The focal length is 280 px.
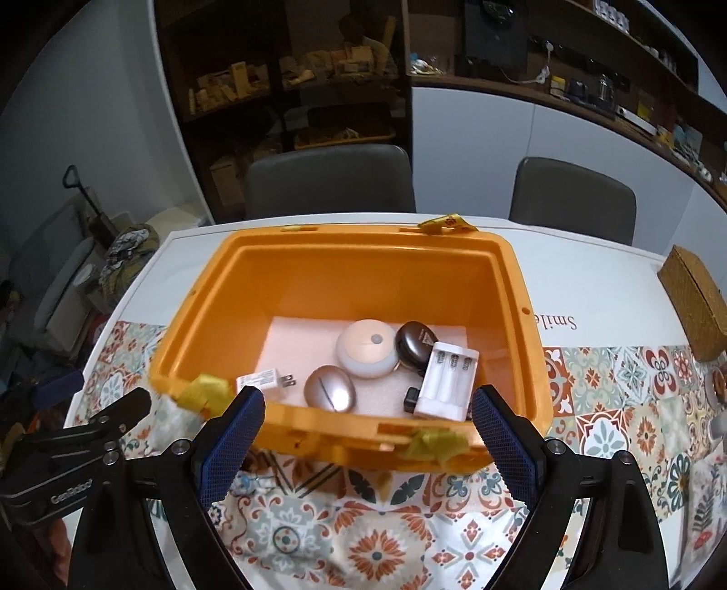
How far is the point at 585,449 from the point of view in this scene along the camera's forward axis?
227 millimetres

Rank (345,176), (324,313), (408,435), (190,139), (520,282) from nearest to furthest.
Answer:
(408,435) → (520,282) → (324,313) → (345,176) → (190,139)

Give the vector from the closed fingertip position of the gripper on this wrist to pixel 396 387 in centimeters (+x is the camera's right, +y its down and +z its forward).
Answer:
(3.1, 4.5, 16.8)

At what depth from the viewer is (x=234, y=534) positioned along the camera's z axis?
0.204 m

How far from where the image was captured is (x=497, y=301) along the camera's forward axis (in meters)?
0.220

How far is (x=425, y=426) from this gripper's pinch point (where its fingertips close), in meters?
0.039

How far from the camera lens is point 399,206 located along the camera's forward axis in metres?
0.567

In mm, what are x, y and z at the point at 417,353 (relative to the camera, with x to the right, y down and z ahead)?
(51, 41, 279)

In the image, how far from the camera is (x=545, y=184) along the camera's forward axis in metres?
0.450

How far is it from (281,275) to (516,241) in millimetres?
419

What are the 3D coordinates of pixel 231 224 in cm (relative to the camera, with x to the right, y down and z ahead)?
(-31.3, -20.3, 57.1)

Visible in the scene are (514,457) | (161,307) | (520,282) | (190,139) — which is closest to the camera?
(514,457)

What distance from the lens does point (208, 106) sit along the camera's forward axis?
0.705 meters

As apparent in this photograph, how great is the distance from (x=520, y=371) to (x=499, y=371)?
34 mm

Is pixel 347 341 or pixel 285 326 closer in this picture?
pixel 347 341

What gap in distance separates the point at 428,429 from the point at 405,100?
89.7 centimetres

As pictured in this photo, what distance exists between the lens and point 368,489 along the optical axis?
0.241 metres

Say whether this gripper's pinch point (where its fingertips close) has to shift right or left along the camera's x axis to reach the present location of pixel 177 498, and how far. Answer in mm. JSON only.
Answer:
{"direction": "left", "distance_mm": 50}

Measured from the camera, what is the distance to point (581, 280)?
0.395 m

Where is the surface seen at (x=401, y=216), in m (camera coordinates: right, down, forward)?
(0.067, -0.190, 0.526)

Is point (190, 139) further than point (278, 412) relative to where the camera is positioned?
Yes

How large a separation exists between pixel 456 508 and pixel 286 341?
0.278 metres

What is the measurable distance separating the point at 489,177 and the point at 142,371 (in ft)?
3.437

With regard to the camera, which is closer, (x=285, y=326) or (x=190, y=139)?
(x=285, y=326)

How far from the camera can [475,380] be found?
268 mm

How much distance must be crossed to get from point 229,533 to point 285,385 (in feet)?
0.637

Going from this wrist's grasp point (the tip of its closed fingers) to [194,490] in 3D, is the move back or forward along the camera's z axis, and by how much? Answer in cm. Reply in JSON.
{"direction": "back", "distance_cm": 7.5}
